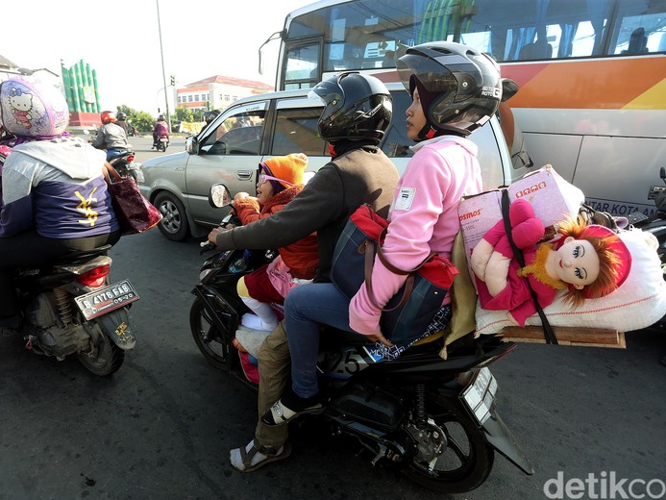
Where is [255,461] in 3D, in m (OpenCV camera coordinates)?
(-0.42, 1.15, 2.12)

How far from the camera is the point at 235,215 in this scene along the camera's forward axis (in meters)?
2.50

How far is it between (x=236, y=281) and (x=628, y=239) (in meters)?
2.00

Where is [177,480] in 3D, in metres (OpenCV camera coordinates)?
(-0.82, 1.21, 2.04)

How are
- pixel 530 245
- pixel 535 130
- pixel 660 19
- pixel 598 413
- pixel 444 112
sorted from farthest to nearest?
pixel 535 130 > pixel 660 19 > pixel 598 413 > pixel 444 112 > pixel 530 245

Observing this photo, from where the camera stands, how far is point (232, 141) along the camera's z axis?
5308 millimetres

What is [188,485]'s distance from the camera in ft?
6.63

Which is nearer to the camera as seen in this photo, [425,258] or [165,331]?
[425,258]

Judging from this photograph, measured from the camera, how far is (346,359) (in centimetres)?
196

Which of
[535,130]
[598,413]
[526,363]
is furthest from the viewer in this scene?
[535,130]

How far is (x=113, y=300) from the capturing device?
2.67 metres

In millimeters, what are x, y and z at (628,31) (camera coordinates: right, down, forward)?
(3558, -2641, 4862)

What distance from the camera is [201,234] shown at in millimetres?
5831

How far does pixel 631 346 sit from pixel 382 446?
3.06 metres

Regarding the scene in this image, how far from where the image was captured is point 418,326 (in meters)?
1.54

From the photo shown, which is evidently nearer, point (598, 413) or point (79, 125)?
point (598, 413)

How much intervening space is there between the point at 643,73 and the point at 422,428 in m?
5.31

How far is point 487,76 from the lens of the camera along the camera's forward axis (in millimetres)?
1594

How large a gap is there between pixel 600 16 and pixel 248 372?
19.3 ft

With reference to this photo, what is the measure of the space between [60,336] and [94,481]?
1.10 metres

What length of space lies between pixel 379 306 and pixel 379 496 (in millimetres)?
1184

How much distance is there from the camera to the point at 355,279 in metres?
1.63

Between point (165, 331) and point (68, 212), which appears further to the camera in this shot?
point (165, 331)
